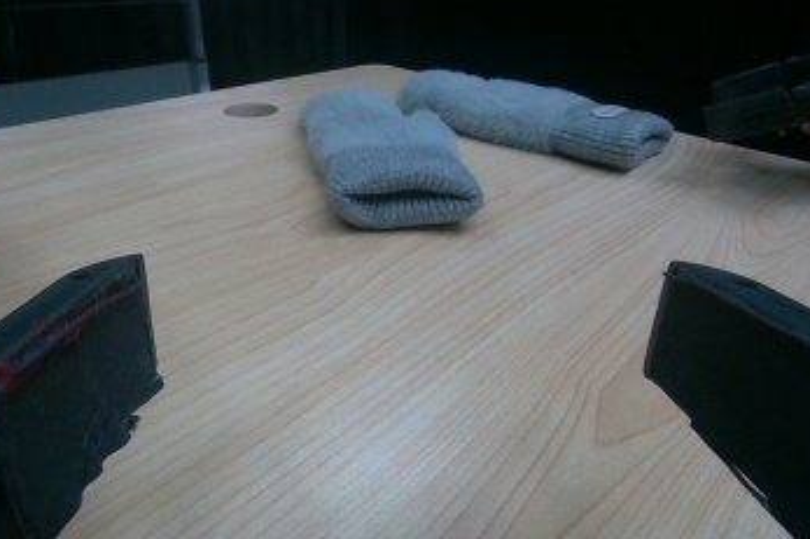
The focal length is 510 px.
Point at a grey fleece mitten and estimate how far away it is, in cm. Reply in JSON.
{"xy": [540, 120], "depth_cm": 37.4}
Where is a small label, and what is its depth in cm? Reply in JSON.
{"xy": [605, 113], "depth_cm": 36.1}
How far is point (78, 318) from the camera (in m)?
0.067
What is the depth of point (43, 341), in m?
0.060
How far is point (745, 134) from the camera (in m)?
0.305
